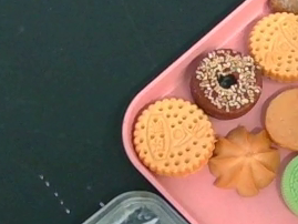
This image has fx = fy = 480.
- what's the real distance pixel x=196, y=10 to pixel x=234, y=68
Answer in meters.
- About 0.059m
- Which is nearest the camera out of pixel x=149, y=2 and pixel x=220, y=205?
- Pixel x=220, y=205
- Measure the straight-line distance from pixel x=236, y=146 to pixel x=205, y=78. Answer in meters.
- About 0.046m
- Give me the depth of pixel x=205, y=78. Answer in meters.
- About 0.293m
